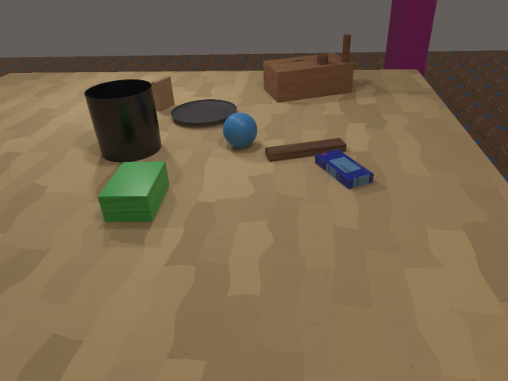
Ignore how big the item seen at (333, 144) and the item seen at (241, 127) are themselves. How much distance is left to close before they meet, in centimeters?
3 cm

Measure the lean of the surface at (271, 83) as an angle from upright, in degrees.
0 degrees

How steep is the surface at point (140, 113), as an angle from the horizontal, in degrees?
89 degrees

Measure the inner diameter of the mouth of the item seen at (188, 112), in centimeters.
13 cm

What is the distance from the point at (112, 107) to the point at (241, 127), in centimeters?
19 cm

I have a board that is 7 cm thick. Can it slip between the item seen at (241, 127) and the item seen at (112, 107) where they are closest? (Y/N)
Y

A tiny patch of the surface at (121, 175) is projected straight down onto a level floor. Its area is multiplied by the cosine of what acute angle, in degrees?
0 degrees

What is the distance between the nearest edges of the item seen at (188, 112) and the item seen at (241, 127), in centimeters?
7 cm

